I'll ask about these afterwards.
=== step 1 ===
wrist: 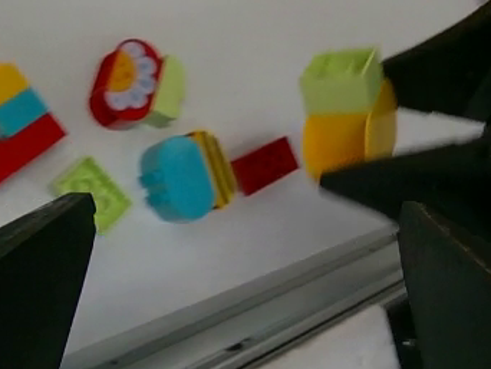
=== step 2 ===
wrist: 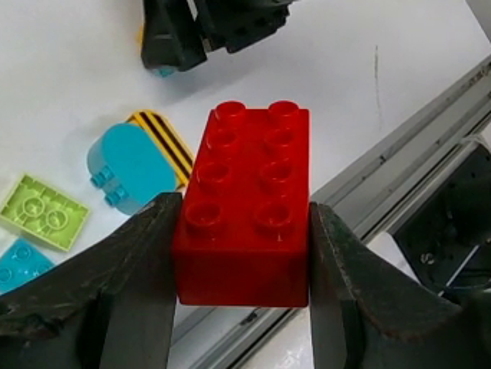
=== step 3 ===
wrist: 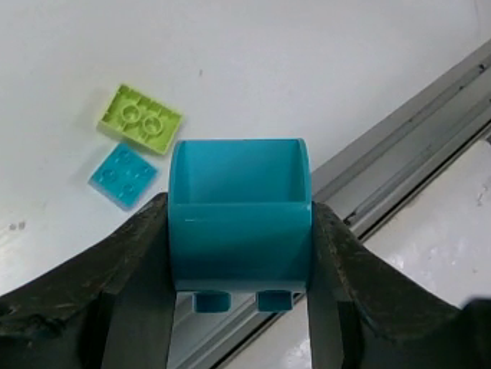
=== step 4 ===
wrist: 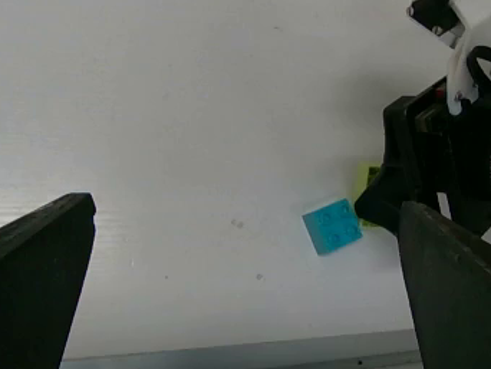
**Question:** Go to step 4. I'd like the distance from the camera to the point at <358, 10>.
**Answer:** approximately 46.8 centimeters

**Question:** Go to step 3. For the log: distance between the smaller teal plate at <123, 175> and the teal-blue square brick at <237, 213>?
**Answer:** approximately 24.9 centimeters

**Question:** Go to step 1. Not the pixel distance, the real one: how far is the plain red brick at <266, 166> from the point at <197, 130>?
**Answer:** approximately 6.5 centimeters

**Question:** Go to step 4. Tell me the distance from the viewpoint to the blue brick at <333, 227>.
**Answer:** approximately 40.7 centimeters

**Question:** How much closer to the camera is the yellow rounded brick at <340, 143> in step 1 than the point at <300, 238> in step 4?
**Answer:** 15.2 centimeters

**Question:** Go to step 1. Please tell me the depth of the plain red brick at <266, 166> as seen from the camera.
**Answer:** approximately 47.2 centimeters

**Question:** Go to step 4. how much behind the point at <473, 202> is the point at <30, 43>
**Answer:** approximately 6.2 centimeters

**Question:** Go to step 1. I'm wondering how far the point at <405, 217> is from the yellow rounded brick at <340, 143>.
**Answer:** approximately 12.7 centimeters

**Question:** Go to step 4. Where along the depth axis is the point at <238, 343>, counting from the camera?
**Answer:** approximately 39.2 centimeters

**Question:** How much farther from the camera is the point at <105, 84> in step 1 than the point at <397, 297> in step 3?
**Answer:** 30.9 centimeters

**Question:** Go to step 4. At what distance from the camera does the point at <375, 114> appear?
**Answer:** approximately 45.4 centimeters

